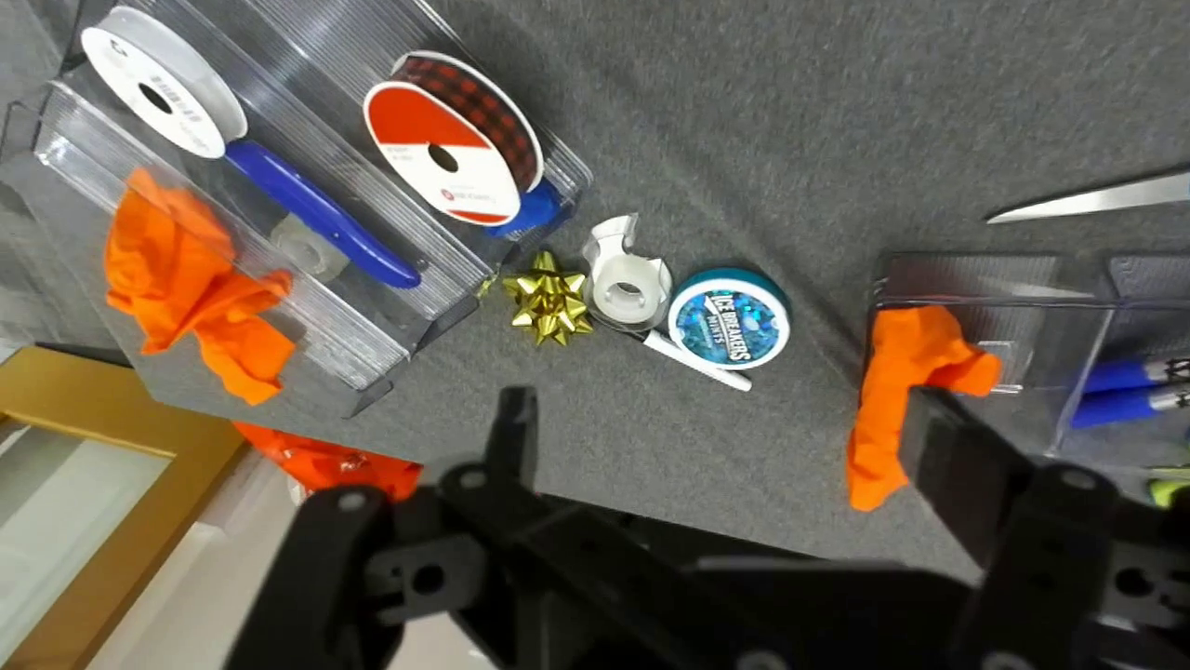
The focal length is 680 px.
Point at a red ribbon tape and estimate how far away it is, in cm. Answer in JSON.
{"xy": [456, 136], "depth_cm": 35.4}
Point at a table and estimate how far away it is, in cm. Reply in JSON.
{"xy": [725, 101], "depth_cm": 35.6}
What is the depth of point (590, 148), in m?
0.394
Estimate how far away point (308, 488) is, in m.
1.740
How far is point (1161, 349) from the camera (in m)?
0.377
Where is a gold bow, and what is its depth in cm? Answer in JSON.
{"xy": [547, 297], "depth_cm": 46.1}
